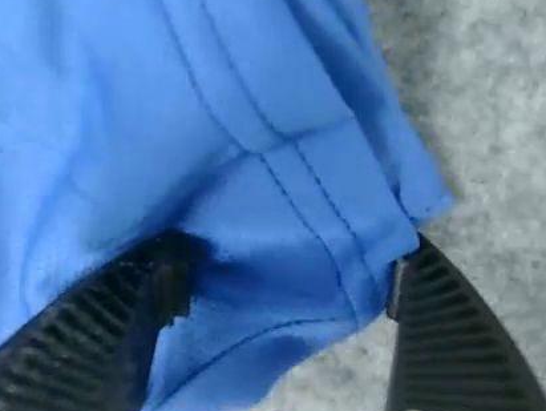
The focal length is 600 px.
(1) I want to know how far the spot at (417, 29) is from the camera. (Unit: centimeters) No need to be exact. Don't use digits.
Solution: eleven centimetres
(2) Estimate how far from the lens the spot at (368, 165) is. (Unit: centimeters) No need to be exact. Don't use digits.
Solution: eleven centimetres
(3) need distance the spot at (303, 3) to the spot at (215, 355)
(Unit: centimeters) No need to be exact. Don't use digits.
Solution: eight centimetres
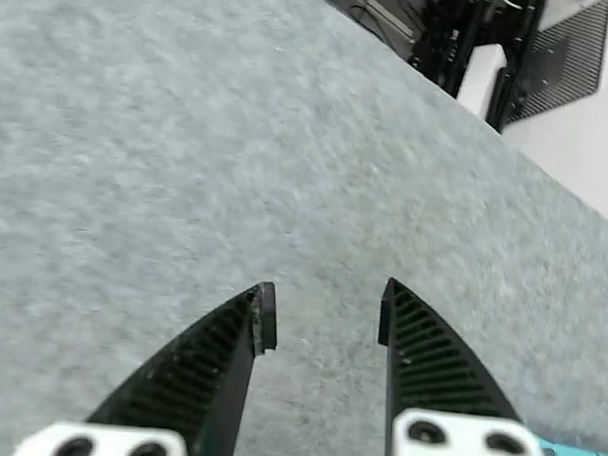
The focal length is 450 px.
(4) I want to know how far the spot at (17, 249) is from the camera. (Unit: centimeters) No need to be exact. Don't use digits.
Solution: twenty-one centimetres
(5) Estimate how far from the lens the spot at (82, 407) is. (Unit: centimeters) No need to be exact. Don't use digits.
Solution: twenty-one centimetres
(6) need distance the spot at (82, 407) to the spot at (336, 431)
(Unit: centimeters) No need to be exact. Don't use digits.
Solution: thirteen centimetres
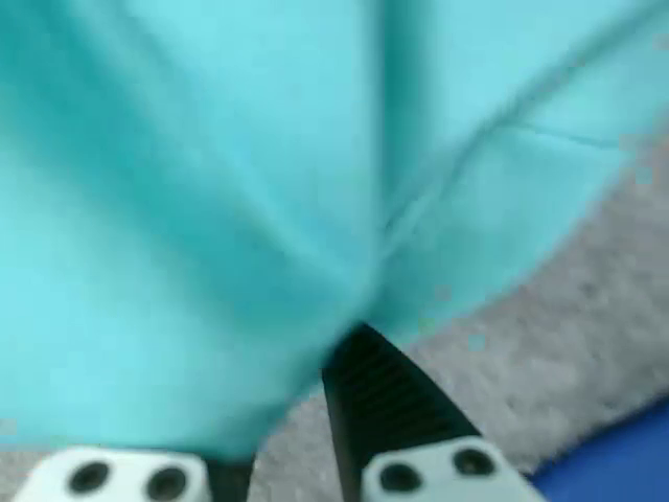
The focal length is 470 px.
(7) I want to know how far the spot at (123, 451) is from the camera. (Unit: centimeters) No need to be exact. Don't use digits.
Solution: eight centimetres
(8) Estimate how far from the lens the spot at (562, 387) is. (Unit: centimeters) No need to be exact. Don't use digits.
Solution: seventeen centimetres
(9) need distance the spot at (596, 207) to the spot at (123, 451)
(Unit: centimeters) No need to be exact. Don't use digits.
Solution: thirteen centimetres
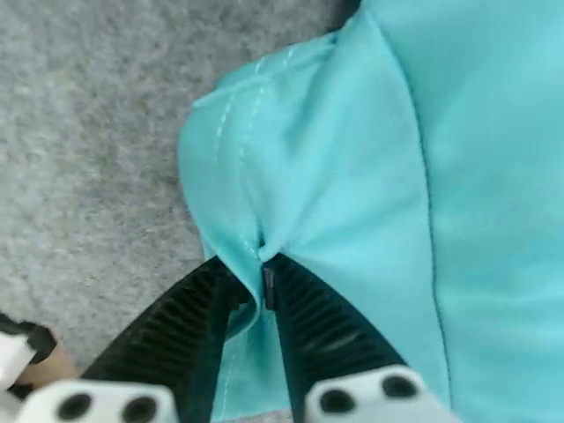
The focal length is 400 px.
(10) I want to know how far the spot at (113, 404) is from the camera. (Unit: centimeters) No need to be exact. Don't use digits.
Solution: seven centimetres
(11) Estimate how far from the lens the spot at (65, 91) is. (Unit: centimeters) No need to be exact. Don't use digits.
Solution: ten centimetres
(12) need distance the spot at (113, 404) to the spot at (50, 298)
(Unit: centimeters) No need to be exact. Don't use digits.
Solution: eight centimetres
